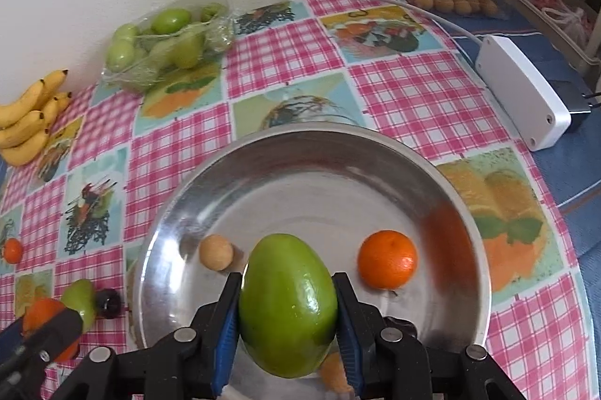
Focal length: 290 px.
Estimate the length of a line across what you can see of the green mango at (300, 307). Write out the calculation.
Physical size ~ 3.4 cm
Edge pixels: (240, 299), (337, 313)
Apparent size = sqrt((337 - 240)**2 + (313 - 299)**2) = 98 px
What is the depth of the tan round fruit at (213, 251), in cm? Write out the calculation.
Physical size ~ 2.7 cm
Edge pixels: (199, 246), (234, 259)
Apparent size = sqrt((234 - 199)**2 + (259 - 246)**2) = 37 px
Distance = focal length * physical size / apparent size = 290 * 2.7 / 37 = 21.2 cm
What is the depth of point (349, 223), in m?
0.202
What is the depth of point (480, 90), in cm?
22.0
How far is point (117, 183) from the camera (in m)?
0.277
